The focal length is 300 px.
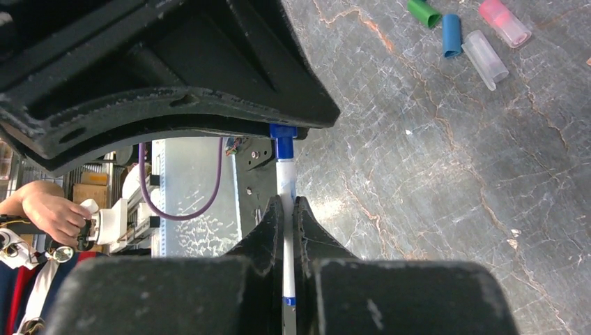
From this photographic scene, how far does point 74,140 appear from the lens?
9.0cm

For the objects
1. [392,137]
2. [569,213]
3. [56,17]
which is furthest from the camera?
[392,137]

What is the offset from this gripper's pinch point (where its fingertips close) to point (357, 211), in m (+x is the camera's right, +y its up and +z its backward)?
(0.063, -0.024, -0.140)

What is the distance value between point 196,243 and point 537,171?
523 mm

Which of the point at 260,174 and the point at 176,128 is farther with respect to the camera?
the point at 260,174

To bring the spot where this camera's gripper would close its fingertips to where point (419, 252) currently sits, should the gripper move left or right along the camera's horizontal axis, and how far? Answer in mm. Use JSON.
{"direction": "right", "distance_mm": 102}

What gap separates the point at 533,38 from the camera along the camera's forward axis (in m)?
0.19

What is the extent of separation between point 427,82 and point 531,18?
0.243 ft

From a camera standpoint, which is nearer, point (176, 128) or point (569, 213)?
point (176, 128)

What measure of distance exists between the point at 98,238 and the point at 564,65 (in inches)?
42.10

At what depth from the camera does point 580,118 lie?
173mm

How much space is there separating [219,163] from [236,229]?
0.382ft

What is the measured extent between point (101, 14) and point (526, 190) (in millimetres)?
235

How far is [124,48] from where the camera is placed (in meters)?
0.09

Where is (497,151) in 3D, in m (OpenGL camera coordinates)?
(0.138, 0.012, -0.203)

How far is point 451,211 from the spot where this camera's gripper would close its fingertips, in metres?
0.14

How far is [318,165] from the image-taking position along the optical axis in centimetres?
33.6

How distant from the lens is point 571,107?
0.18 m

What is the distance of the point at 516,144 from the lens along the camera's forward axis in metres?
0.20

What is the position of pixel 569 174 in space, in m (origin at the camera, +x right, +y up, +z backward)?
(0.161, -0.004, -0.174)

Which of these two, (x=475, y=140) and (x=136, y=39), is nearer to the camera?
(x=136, y=39)

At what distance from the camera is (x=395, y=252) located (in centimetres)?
25.5

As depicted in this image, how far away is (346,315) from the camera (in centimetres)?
3.1

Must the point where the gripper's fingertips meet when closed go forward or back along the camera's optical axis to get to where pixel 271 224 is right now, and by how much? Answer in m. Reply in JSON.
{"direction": "back", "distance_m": 0.046}

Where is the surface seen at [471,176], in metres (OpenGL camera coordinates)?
(0.127, -0.006, -0.215)

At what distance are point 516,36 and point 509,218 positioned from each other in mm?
118

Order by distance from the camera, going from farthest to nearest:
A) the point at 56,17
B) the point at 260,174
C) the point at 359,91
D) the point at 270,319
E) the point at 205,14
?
the point at 260,174
the point at 359,91
the point at 205,14
the point at 56,17
the point at 270,319
